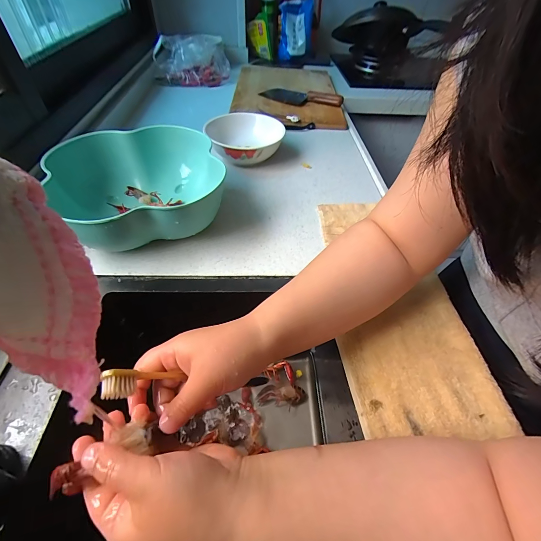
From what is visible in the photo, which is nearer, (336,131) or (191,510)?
(191,510)

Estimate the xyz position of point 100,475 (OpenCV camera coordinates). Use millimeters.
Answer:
(-107, 130, 182)

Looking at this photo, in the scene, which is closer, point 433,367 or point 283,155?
point 433,367

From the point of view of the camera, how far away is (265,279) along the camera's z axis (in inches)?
16.04

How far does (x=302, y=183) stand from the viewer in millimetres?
565

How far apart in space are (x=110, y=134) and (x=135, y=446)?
1.526ft

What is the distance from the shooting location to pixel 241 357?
0.744 ft

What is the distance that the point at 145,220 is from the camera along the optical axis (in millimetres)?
365

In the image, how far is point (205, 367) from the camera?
0.219 meters

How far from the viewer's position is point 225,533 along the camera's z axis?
17.0 cm

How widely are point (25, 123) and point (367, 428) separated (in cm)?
62.2

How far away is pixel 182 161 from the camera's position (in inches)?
19.98

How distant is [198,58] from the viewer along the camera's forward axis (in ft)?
2.974

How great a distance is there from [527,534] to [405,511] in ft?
0.212

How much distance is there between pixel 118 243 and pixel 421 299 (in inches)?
15.97

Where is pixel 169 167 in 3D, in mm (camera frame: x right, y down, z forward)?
(-180, -183, 511)

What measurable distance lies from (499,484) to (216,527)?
0.184 meters

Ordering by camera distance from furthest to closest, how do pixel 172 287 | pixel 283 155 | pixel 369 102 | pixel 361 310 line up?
pixel 369 102, pixel 283 155, pixel 172 287, pixel 361 310

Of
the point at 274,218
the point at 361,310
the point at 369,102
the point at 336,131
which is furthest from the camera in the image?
the point at 369,102

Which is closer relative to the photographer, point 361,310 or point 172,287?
point 361,310

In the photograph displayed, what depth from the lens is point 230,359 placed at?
0.223m

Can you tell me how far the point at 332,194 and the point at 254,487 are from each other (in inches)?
18.74

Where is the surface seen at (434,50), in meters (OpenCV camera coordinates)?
(0.622, -0.833, 1.090)
